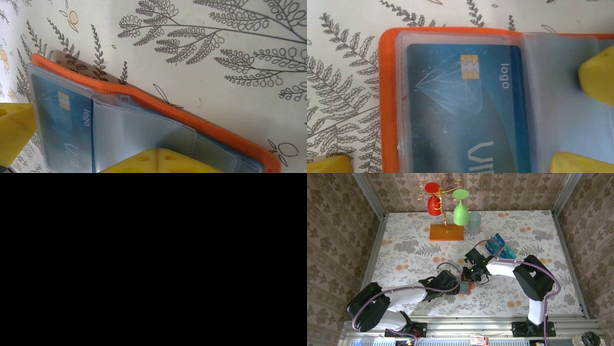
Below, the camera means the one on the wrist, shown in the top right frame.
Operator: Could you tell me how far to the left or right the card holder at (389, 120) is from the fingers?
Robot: About 0.026m left, I think.
